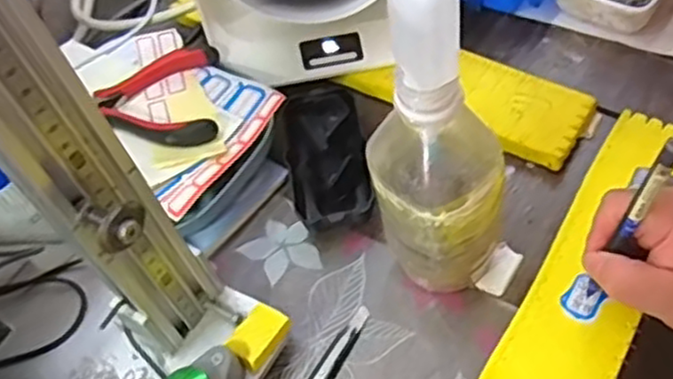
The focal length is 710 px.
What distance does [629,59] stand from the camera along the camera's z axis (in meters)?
0.515

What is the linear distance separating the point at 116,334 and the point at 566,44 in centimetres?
37.6

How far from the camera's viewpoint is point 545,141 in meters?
0.470

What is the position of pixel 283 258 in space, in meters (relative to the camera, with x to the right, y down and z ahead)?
(-0.033, 0.045, 0.469)

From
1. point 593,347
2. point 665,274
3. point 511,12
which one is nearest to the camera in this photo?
point 665,274

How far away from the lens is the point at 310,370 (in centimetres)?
41.7

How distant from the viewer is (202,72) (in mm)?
512

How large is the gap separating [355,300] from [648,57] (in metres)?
0.289

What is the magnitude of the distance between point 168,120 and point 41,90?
21.6 centimetres

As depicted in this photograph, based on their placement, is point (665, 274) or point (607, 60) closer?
point (665, 274)

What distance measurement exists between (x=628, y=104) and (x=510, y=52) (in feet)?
0.322

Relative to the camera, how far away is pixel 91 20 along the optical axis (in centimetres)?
60.8

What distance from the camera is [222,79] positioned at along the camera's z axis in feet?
1.675

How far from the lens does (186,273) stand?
40.4cm

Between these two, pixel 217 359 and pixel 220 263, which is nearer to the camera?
pixel 217 359

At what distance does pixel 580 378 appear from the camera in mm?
374

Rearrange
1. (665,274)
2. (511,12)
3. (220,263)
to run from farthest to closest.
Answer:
(511,12) > (220,263) > (665,274)

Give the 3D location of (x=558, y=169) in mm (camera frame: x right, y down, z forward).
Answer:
(150, -13, 468)

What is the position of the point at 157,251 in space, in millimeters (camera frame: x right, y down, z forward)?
(-88, 31, 375)

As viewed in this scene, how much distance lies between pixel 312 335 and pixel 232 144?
0.135m

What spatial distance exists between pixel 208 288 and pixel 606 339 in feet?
0.755

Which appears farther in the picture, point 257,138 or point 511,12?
point 511,12

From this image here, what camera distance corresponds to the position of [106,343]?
16.98 inches
